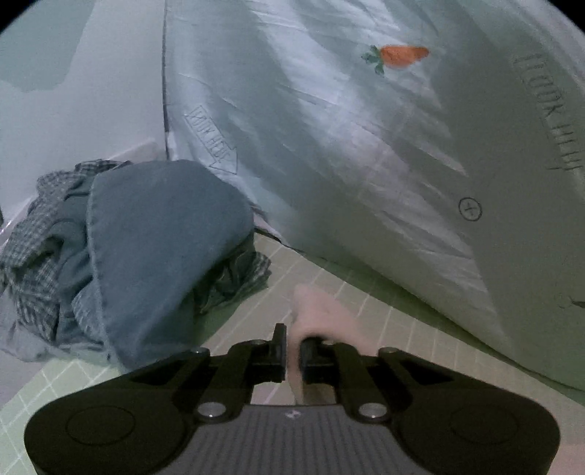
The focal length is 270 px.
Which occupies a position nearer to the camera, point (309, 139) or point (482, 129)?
point (482, 129)

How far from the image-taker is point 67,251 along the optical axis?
225mm

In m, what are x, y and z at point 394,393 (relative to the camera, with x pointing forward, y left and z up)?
(0.070, -0.030, -0.038)

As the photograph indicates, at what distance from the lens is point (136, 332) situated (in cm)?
22.1

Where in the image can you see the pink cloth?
(322,314)

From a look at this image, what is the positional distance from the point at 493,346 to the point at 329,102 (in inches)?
15.27

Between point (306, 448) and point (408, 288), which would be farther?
point (408, 288)

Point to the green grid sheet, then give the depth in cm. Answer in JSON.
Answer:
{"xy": [365, 311], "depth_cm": 34.9}

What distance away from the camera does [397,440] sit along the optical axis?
47mm

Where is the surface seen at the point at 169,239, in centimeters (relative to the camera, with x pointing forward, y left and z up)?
(25.3, 12.2, 2.4)

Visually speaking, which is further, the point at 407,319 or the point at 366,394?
the point at 407,319

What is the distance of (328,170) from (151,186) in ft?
0.68

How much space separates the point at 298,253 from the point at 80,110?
1.545 ft

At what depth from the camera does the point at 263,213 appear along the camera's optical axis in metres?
0.43

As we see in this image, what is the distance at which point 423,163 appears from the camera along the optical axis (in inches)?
9.67

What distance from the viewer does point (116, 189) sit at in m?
0.26

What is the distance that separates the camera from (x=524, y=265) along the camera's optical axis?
226mm

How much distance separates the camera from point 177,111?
0.43 m

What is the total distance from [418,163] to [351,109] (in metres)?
0.09
